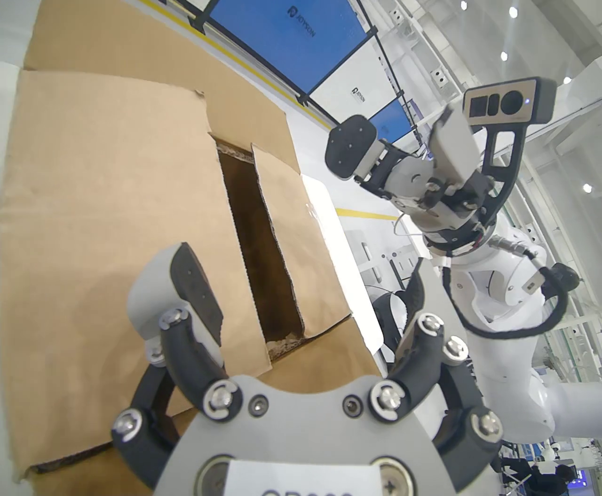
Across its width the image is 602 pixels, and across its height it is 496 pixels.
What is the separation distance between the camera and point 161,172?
0.160m

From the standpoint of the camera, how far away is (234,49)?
2.061 m

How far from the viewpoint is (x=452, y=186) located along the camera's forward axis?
159mm

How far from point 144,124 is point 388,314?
1.828 metres

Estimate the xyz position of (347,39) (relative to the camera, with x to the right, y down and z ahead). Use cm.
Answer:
(42.0, -223.3, 229.2)

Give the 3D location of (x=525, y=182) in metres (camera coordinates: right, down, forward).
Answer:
(4.982, -1.502, 4.837)

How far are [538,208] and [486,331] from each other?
679.3cm

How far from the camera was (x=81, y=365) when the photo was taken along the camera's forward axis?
0.316ft

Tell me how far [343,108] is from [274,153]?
359.6cm

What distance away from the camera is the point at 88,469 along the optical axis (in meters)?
0.087

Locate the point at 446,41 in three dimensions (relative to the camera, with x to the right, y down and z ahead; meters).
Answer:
(2.994, -4.497, 4.483)

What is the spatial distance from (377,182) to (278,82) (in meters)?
3.052

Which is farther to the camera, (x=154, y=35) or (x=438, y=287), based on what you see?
(x=154, y=35)

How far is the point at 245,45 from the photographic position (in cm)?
205.9

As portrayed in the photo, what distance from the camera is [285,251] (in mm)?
236

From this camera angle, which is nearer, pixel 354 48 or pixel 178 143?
pixel 178 143

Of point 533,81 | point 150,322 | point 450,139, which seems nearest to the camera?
point 150,322

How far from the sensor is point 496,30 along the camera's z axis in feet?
13.205

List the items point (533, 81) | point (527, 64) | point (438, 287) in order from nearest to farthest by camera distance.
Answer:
1. point (438, 287)
2. point (533, 81)
3. point (527, 64)

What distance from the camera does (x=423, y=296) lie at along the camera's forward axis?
0.097m

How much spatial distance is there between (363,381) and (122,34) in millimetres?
313

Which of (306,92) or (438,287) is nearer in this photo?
(438,287)

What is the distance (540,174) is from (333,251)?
264.58 inches
